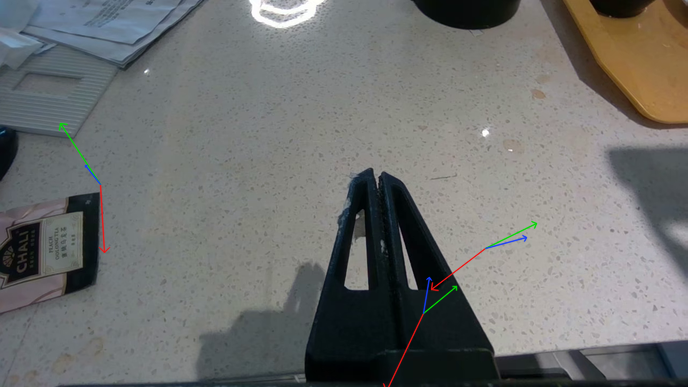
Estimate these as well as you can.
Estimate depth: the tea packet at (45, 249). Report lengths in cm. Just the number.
27.3
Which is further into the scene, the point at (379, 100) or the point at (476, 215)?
point at (379, 100)
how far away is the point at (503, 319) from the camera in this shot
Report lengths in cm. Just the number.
25.1
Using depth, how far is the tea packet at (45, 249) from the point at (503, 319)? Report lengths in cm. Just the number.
35.7
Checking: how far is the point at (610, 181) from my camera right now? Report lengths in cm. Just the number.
30.5
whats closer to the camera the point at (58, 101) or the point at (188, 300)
point at (188, 300)
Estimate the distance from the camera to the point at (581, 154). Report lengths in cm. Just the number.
32.0
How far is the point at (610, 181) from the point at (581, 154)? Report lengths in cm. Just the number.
3.3
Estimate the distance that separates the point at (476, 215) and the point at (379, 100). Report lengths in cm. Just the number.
15.0
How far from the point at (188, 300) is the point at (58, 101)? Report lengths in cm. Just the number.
26.1
